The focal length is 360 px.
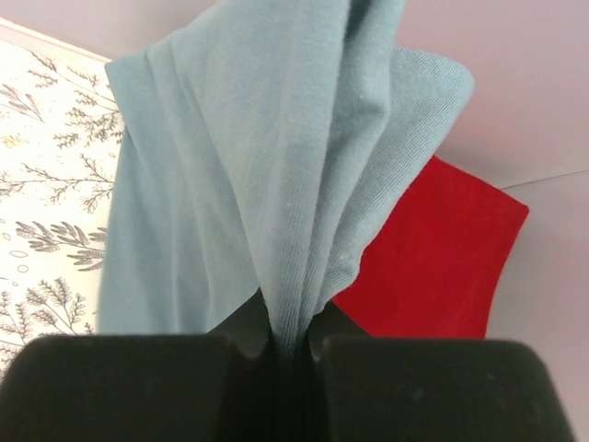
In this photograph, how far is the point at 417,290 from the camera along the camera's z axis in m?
0.32

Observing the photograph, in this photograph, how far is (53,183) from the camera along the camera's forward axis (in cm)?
27.8

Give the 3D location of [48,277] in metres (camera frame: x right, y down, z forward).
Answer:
(-0.187, 0.040, 0.271)

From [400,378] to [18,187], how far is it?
32.4cm

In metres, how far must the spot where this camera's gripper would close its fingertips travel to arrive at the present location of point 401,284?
0.19

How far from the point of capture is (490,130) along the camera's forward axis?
1.009ft

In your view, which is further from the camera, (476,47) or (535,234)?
(535,234)

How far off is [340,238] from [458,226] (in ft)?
0.91

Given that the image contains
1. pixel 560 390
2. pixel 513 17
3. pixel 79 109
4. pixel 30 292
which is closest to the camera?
pixel 513 17

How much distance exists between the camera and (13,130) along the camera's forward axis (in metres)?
0.27

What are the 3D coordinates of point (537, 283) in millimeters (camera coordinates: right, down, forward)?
(246, 59, 361)

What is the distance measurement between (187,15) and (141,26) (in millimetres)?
46

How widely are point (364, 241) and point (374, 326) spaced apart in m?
0.20

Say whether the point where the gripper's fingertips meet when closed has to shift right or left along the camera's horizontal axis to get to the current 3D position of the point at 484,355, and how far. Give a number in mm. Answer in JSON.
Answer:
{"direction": "right", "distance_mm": 19}

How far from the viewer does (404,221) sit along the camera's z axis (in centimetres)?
31.6

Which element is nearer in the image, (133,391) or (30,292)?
(133,391)

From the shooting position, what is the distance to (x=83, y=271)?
0.28m

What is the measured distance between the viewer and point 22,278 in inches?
10.42

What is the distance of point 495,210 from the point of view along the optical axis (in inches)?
13.96

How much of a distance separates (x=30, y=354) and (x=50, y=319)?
29.1 cm

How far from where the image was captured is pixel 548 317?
0.34 meters

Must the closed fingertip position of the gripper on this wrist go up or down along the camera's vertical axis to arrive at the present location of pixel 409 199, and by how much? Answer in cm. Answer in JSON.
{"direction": "up", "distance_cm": 4.2}

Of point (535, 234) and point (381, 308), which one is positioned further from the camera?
point (535, 234)

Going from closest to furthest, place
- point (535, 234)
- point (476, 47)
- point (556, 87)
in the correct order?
point (476, 47) < point (556, 87) < point (535, 234)

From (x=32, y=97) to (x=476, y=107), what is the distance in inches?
13.53

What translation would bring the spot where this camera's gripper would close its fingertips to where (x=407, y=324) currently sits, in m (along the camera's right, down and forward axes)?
(0.096, 0.065, 0.156)

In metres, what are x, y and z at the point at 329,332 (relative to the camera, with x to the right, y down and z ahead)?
(0.008, 0.024, 0.079)
